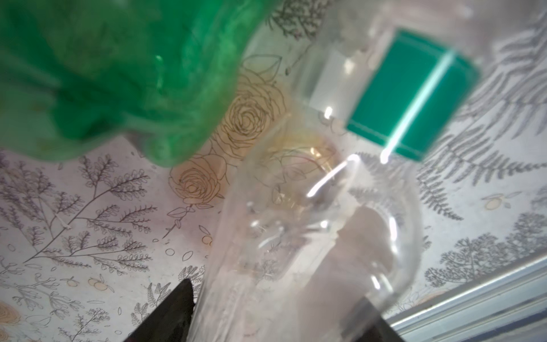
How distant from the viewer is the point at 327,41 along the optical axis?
7.5 cm

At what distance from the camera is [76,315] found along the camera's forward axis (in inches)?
6.32

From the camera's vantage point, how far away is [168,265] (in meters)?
0.132

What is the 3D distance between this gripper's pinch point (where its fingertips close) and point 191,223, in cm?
5.5

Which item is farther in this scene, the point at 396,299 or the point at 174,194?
the point at 396,299

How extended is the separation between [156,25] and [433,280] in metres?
0.209

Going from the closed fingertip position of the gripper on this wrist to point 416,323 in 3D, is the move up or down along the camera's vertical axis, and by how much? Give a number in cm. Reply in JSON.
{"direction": "down", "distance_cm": 5.8}

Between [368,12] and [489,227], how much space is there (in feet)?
0.437

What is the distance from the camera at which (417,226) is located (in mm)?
113

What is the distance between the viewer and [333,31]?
0.240 ft

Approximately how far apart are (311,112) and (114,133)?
0.093 metres

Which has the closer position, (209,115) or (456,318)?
(209,115)

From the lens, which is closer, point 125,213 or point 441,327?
point 125,213

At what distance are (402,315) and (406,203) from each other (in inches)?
4.14

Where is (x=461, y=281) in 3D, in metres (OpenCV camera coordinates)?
(0.138, 0.066, 0.134)

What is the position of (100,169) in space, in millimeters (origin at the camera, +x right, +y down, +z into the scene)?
(-86, -5, 101)

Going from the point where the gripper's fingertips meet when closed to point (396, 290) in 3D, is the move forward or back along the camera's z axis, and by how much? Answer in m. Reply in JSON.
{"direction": "forward", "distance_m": 0.043}

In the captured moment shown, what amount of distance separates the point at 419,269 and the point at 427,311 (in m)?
0.050

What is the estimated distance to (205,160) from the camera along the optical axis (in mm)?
97

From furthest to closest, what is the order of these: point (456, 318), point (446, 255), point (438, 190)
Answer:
point (456, 318) > point (446, 255) > point (438, 190)

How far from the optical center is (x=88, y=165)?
3.92 inches

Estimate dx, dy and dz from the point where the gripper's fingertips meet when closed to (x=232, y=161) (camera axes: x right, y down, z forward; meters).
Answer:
(-0.017, -0.059, 0.003)

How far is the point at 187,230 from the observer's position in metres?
0.118

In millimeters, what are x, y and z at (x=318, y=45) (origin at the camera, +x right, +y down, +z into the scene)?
(21, -49, 75)

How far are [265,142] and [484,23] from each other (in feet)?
0.303

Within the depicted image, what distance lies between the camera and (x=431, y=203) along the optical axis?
10.6 centimetres

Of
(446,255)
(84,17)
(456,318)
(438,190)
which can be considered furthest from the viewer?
(456,318)
